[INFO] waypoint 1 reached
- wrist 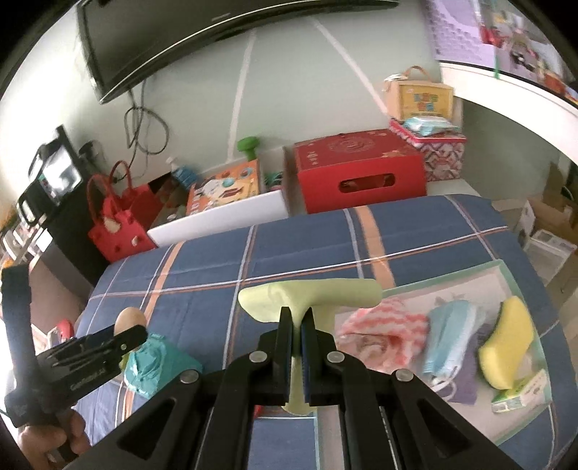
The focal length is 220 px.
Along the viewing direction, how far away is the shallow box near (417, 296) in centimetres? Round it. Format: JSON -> {"result_cm": 26}
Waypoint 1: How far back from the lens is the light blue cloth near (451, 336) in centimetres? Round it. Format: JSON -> {"result_cm": 18}
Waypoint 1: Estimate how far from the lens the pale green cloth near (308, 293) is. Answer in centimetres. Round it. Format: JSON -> {"result_cm": 12}
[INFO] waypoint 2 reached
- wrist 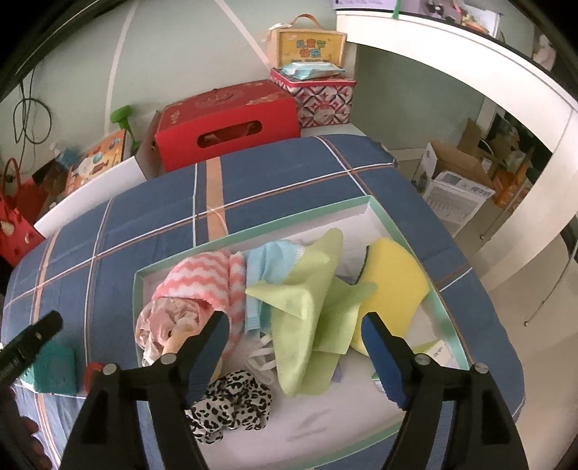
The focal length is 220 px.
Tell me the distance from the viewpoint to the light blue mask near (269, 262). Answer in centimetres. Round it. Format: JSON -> {"result_cm": 21}
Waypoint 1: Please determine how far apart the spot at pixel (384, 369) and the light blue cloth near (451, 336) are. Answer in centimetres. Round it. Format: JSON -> {"result_cm": 8}
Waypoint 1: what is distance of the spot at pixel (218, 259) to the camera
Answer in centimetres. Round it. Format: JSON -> {"result_cm": 42}
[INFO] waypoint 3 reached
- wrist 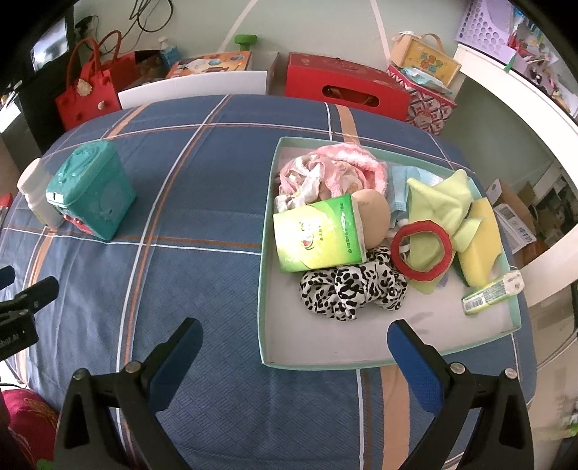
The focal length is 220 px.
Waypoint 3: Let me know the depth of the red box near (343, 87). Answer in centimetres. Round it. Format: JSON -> {"result_cm": 42}
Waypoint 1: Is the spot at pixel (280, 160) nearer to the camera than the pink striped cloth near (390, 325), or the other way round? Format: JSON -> {"result": "pink striped cloth near (390, 325)"}
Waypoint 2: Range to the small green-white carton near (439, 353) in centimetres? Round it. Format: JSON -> {"result_cm": 13}
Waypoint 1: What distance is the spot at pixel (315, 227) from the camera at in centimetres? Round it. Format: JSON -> {"result_cm": 42}
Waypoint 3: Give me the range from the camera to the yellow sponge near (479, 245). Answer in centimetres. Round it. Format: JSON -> {"result_cm": 17}
